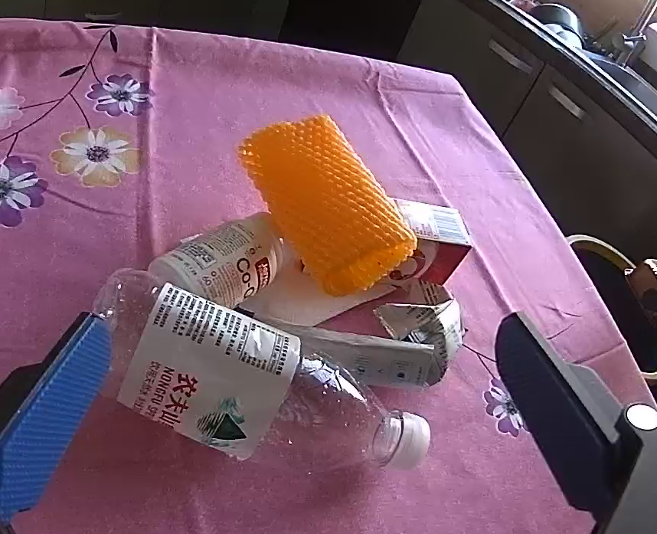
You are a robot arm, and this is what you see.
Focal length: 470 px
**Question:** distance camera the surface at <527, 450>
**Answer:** 292 mm

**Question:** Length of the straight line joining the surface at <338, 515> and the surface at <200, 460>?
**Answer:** 79 mm

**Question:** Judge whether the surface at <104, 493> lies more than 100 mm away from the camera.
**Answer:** yes

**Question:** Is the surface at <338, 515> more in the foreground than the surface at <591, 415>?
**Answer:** no

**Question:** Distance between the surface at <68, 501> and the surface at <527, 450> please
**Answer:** 282 mm

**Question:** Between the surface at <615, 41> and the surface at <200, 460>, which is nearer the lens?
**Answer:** the surface at <200, 460>

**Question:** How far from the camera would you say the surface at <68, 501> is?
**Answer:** 183 mm

